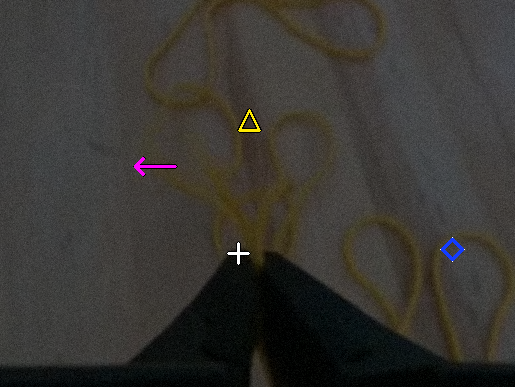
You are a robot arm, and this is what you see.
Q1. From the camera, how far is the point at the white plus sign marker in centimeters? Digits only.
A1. 10.7

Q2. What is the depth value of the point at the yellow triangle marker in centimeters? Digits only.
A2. 18.7

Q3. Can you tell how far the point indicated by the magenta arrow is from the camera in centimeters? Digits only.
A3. 16.9

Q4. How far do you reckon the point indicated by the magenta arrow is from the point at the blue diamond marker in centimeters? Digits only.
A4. 12.5

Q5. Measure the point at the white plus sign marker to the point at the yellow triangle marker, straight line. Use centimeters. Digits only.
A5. 9.1

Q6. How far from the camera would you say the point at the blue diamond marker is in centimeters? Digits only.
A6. 18.1

